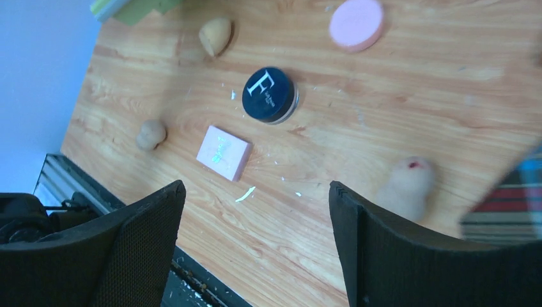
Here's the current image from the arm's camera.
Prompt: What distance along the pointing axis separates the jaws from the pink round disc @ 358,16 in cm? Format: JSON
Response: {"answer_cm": 21}

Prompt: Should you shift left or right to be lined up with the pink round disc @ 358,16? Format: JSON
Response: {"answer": "right"}

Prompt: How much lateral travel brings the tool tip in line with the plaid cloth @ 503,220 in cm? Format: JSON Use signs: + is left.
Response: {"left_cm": -17}

